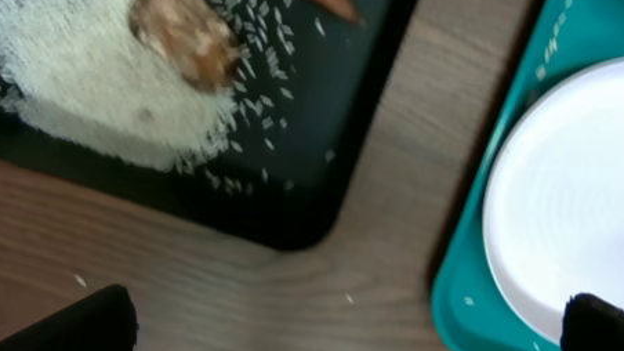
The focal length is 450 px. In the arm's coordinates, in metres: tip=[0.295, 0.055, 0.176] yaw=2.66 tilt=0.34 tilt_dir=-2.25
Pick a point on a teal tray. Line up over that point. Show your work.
Teal tray: at (615, 26)
Where the gripper would land: (327, 171)
Gap right in the picture ≈ 0.176 m
Gap up in the picture ≈ 0.089 m
Picture right, in the arm's axes = (cos(yaw), sin(yaw)) = (cos(2.66), sin(2.66)) = (-0.886, 0.463)
Picture up, in the arm's axes = (-sin(yaw), cos(yaw)) = (-0.463, -0.886)
Move = gap right × picture right + gap up × picture up = 0.176 × (-0.886, 0.463) + 0.089 × (-0.463, -0.886) = (-0.197, 0.003) m
New position = tip + move = (0.295, 0.055) + (-0.197, 0.003) = (0.098, 0.058) m
Distance to move = √((-0.197)² + 0.003²) = 0.197 m
Lined up already (within 0.02 m)? 0.197 ≥ 0.02, so no
